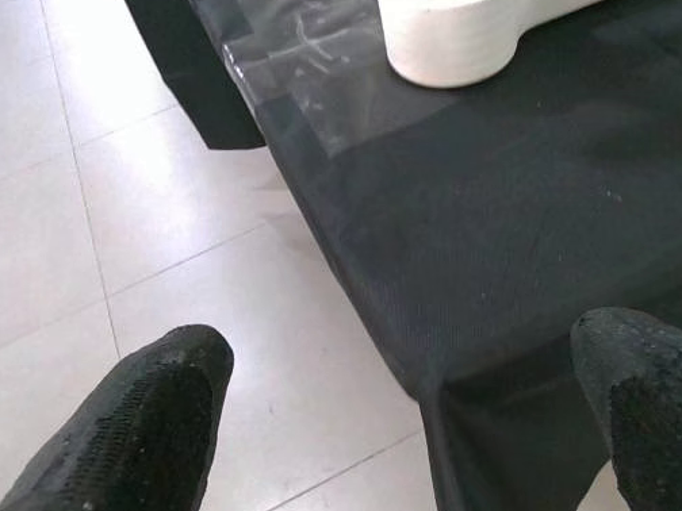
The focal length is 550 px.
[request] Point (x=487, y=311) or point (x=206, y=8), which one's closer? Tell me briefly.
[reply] Going with point (x=487, y=311).
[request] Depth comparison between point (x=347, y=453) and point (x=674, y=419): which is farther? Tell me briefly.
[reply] It would be point (x=347, y=453).
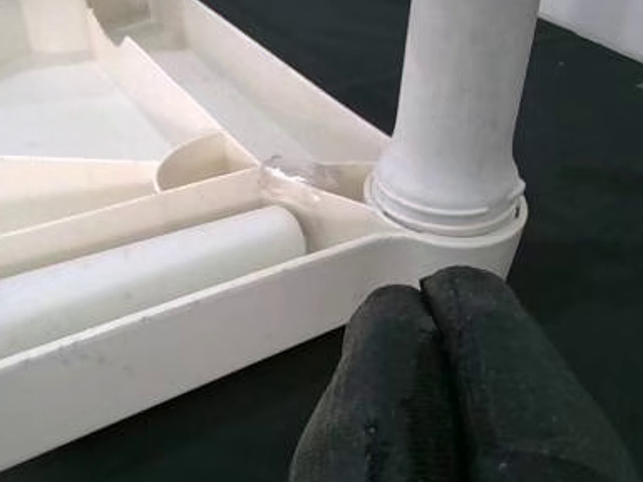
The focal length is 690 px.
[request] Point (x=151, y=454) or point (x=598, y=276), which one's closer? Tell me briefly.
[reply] Going with point (x=151, y=454).
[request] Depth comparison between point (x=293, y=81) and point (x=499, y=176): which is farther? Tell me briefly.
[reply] It would be point (x=293, y=81).
